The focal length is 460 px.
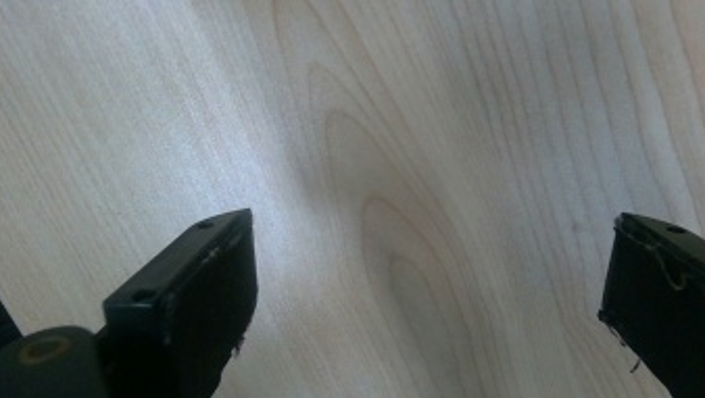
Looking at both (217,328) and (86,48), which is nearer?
(217,328)

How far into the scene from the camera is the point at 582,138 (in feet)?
0.469

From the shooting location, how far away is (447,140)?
14.4 centimetres

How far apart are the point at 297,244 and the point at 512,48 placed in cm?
9.2

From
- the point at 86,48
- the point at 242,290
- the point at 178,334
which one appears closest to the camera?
the point at 178,334

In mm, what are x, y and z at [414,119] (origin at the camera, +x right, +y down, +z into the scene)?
(20, -25, 144)

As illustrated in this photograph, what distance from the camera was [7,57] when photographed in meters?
0.143

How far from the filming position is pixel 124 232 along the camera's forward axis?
15.1 cm

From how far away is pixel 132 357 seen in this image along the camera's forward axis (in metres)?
0.066

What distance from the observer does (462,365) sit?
0.156 m

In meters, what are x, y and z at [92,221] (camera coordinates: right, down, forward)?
(-0.082, 0.007, 0.150)

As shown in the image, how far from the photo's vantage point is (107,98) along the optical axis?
14.4cm

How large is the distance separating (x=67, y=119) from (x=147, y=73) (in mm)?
28

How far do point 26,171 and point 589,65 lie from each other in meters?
0.180

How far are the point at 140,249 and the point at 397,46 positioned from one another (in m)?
0.104

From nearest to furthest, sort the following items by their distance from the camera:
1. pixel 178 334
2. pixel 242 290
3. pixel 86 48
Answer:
pixel 178 334 < pixel 242 290 < pixel 86 48

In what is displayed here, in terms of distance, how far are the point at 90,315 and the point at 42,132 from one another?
60 mm

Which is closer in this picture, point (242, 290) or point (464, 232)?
point (242, 290)

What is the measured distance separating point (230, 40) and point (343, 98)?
0.124ft

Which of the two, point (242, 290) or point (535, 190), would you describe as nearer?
point (242, 290)

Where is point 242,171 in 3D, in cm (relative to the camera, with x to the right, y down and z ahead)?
(-3.4, -0.9, 14.7)

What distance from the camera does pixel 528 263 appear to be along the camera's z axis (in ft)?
0.492

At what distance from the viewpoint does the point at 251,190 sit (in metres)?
0.148
